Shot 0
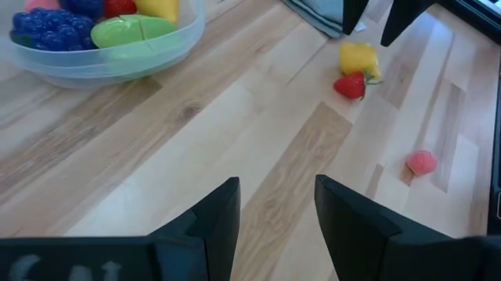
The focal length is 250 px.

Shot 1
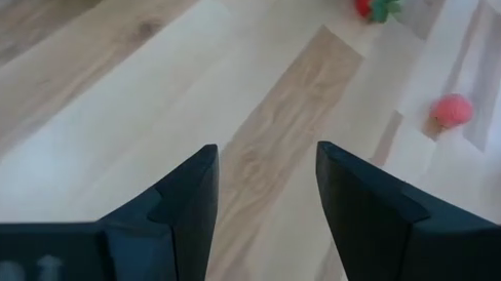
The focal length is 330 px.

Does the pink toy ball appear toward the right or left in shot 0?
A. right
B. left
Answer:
A.
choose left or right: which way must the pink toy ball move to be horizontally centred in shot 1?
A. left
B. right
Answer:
A.
